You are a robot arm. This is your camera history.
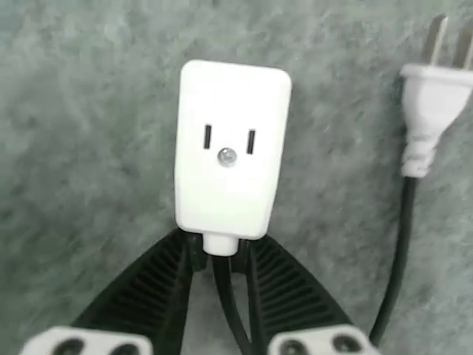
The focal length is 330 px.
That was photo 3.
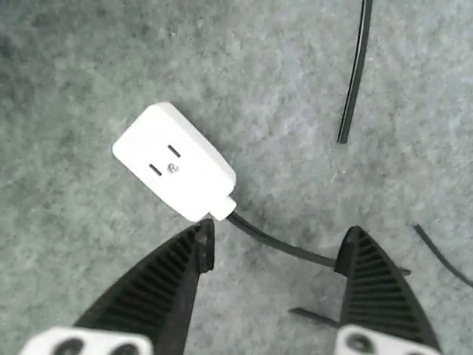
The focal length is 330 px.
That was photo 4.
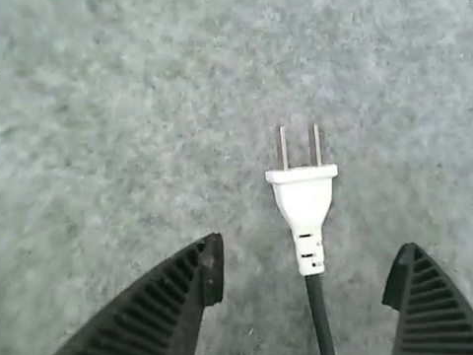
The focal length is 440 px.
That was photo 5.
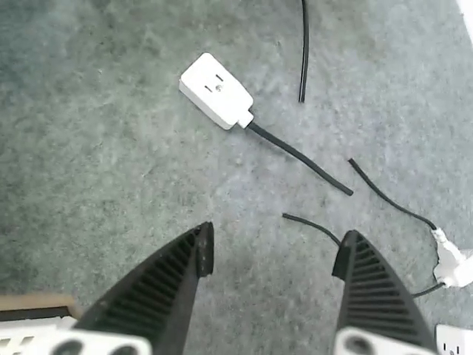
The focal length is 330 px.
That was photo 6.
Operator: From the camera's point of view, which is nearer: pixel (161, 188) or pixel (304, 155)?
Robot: Pixel (161, 188)
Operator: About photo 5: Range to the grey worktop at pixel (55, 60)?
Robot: 0.148 m
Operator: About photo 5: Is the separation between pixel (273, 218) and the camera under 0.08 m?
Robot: Nope
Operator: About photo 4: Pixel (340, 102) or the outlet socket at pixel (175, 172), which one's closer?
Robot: The outlet socket at pixel (175, 172)
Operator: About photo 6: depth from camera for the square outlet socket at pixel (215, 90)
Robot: 0.237 m
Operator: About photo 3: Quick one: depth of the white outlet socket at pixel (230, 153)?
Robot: 0.096 m
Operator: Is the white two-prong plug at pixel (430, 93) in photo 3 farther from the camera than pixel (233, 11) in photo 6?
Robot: Nope
